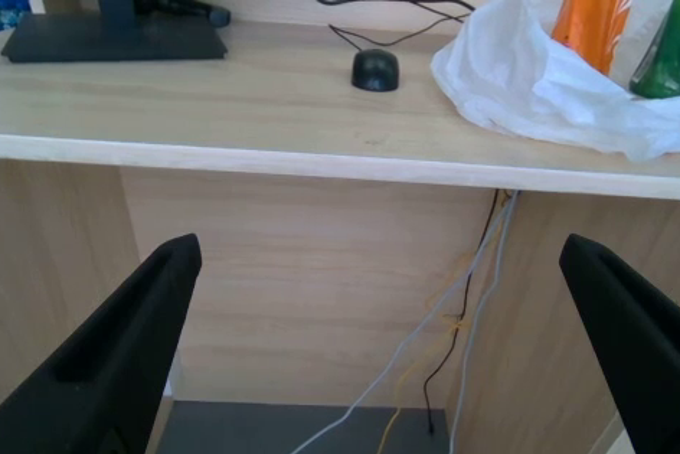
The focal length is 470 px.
Question: To touch the mouse near (x=376, y=72) and then the bottle near (x=674, y=71), should the gripper travel to the right or left?
Answer: right

Question: From the camera's perspective, is 'to the right of the mouse near (x=376, y=72)' a wrong description of where the bottle near (x=674, y=71) is?
Answer: no

